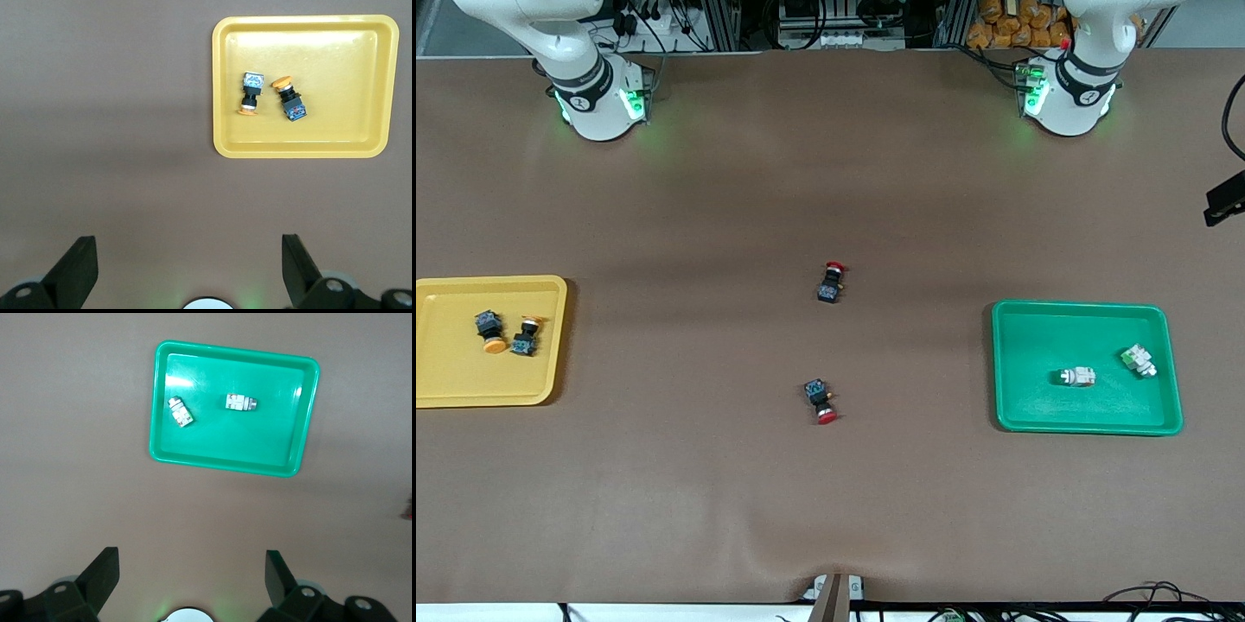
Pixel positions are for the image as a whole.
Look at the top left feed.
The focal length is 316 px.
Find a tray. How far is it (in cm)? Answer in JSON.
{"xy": [298, 151], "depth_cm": 61.6}
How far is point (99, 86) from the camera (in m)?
0.62
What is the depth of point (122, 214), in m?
0.68
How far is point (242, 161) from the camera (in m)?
0.65
